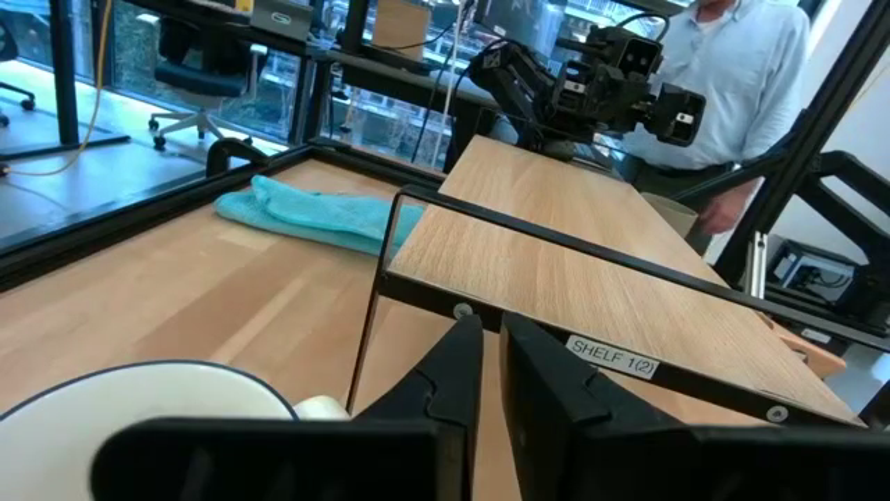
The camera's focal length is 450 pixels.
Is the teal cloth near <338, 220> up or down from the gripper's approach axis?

down

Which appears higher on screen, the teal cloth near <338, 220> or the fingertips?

the teal cloth near <338, 220>

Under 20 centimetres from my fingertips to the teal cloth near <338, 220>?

nope

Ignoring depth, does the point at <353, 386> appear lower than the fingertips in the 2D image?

yep

